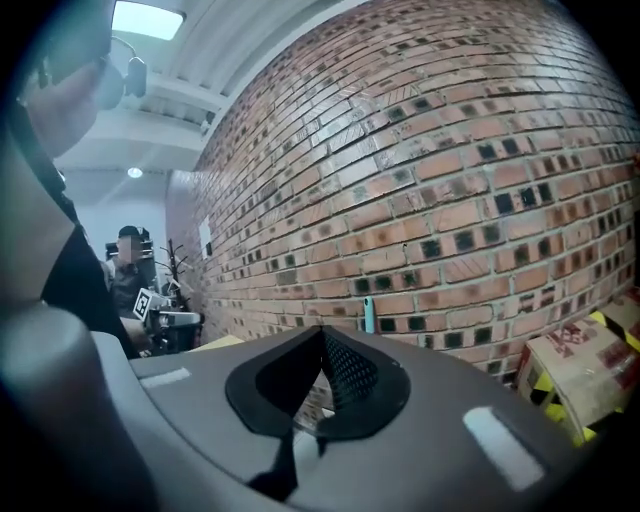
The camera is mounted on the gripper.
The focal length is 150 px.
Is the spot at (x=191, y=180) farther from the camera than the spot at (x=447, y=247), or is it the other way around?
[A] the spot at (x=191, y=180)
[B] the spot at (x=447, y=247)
A
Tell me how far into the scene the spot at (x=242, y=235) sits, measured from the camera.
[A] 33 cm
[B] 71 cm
B
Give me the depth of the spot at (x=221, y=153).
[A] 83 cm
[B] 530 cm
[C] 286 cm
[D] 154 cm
A
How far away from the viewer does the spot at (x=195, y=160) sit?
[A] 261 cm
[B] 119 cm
B
